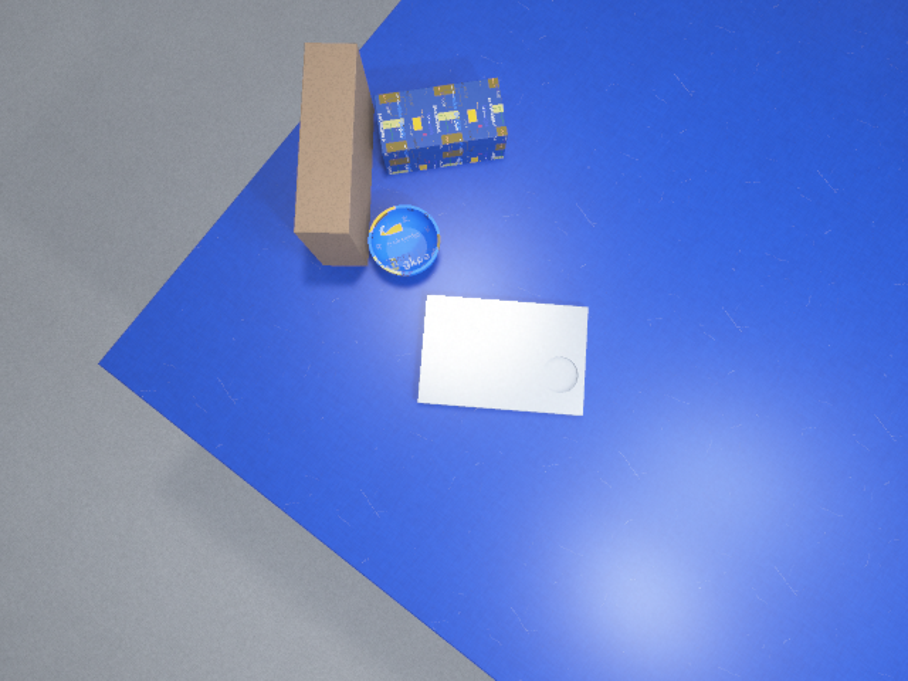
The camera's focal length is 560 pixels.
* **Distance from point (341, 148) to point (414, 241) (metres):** 0.144
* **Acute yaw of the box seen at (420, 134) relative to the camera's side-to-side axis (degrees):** 9
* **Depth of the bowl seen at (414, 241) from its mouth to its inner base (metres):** 0.030
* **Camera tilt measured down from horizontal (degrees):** 83
